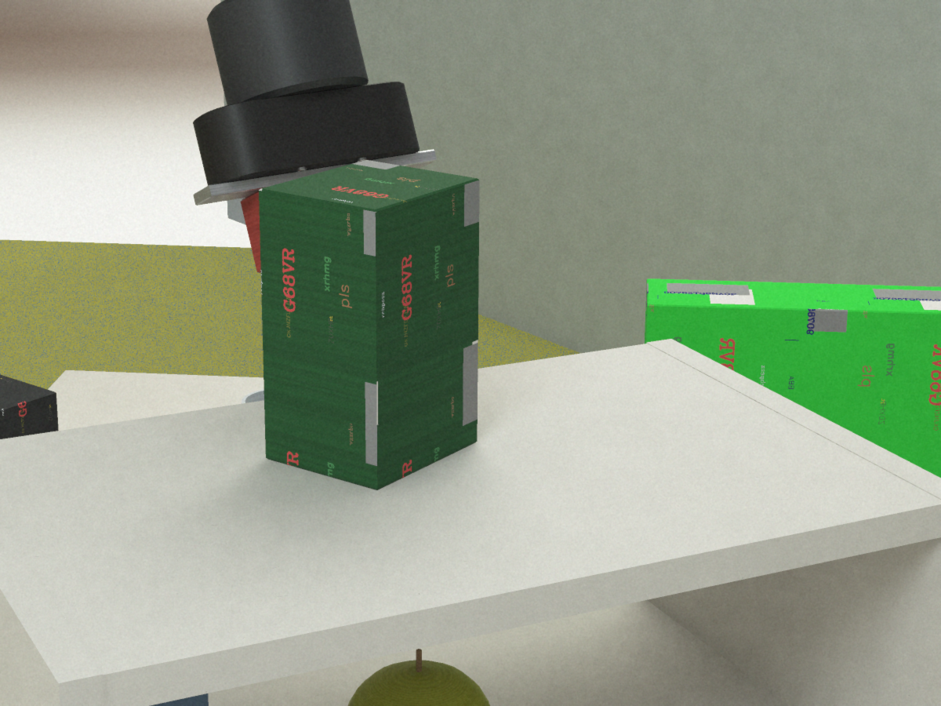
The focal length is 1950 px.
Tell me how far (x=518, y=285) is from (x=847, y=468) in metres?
4.362

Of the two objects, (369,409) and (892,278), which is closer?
(369,409)

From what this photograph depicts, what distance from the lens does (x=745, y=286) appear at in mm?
1183

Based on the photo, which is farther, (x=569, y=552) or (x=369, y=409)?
(x=369, y=409)

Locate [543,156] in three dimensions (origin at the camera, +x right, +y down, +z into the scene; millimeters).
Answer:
(188, -508, 5047)

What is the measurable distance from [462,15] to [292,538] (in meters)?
4.523

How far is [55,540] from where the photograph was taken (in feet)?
2.591

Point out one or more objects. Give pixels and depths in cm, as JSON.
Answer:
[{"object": "box", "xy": [369, 320], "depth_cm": 82.1}]

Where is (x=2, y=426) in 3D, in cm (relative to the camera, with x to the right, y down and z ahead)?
(-29.9, 4.7, 124.9)

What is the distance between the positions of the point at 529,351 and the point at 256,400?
3440mm

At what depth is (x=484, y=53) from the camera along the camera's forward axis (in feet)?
16.944

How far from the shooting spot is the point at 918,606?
86.2cm

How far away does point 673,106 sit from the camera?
462.3 centimetres

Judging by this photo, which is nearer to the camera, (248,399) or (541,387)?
(541,387)

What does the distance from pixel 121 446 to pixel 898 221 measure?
343.0 cm

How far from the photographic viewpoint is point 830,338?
1143 millimetres

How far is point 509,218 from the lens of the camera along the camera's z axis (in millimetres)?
5208

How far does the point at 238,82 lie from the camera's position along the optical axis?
3.158 ft
